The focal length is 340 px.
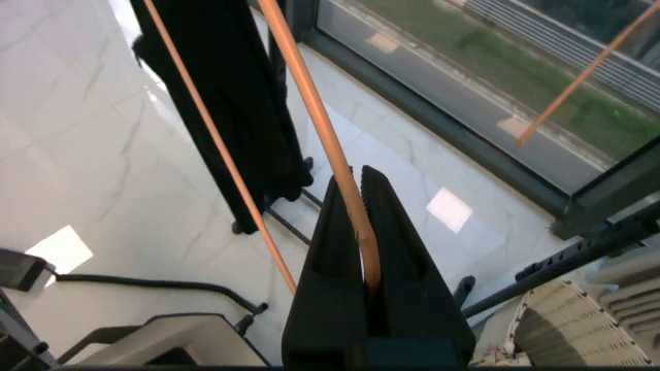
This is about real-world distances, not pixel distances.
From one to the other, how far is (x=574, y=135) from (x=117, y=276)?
5.569 feet

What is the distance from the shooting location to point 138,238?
114.8cm

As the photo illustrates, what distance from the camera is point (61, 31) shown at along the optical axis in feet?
5.127

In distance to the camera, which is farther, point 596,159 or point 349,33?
point 349,33

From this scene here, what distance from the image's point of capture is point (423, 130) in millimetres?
1609

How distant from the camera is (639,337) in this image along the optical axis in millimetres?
1187

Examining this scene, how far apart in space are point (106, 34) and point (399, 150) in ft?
5.015

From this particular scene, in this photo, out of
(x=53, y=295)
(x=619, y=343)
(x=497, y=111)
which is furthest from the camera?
(x=497, y=111)

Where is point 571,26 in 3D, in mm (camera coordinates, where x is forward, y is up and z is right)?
(1046, 512, 772)

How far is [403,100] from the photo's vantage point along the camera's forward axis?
62.46 inches

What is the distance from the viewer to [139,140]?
1331 mm

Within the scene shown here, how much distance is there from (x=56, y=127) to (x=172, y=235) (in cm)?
69.6

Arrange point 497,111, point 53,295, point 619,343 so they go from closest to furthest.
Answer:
point 619,343 < point 53,295 < point 497,111

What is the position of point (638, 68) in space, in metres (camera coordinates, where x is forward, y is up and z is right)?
(1.007, 0.363, 0.948)

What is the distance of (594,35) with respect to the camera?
3.356 feet

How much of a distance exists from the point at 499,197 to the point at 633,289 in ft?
1.785

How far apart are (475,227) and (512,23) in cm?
77.4

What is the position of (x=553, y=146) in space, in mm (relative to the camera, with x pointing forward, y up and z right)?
(1312, 158, 890)

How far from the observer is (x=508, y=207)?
57.40 inches

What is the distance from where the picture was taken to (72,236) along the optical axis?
1121 millimetres

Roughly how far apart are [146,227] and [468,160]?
1.377 meters

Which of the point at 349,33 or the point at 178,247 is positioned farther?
the point at 349,33
